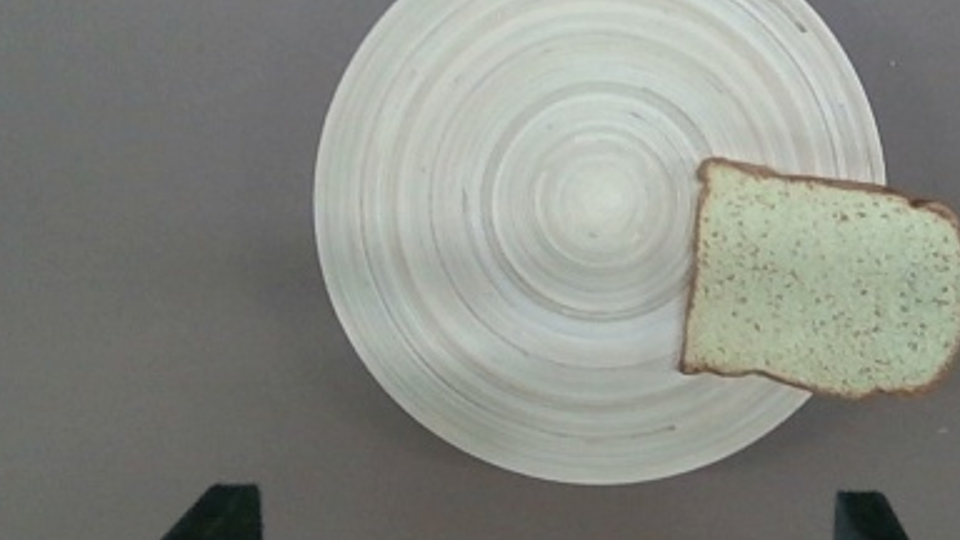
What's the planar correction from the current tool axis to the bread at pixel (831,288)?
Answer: Move the gripper 12.1 centimeters right and 4.1 centimeters down.
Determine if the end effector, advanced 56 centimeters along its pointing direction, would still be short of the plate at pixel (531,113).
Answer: Nope.
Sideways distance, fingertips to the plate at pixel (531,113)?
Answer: About 3.5 centimeters left.
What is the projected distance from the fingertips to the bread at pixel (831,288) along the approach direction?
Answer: Roughly 32.8 centimeters ahead of the tips.
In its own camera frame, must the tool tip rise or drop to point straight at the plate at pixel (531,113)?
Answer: Needs to go up.
